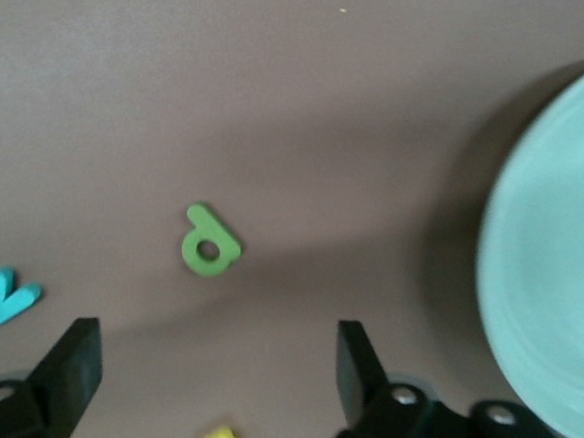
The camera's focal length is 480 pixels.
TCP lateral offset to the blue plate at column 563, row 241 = Right 15.6 centimeters.
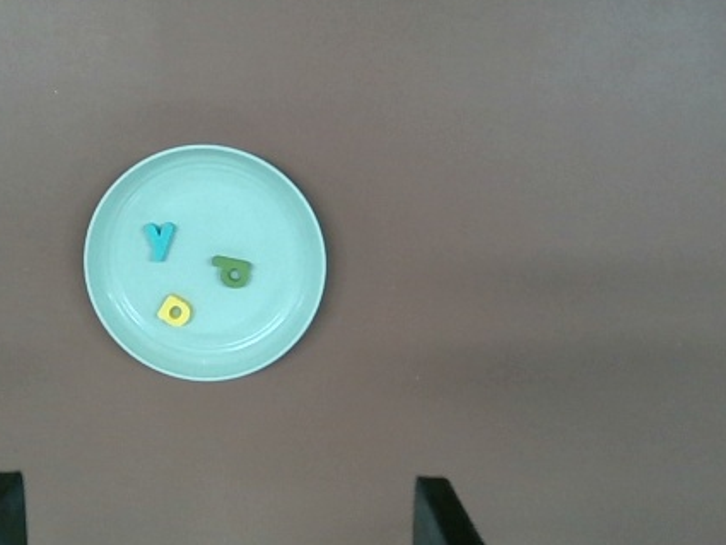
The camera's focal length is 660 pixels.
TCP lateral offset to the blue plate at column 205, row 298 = Left 4.0 centimeters.
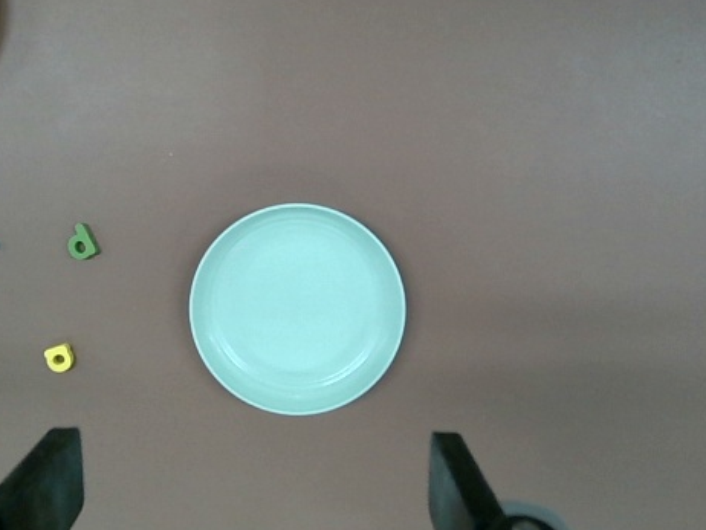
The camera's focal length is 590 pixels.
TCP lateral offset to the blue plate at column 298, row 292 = Right 1.3 centimeters.
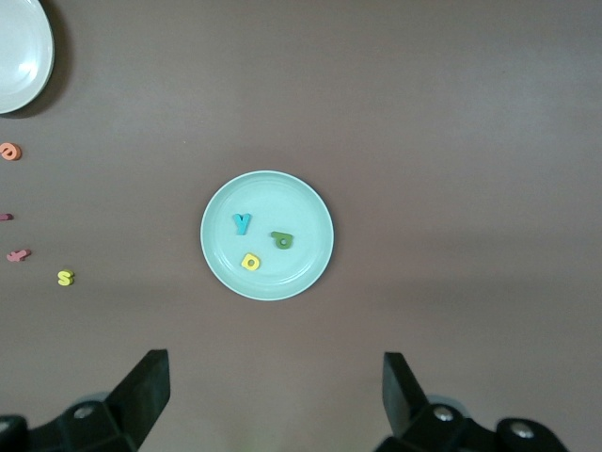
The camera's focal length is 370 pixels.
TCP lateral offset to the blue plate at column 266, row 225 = Left 4.2 centimeters.
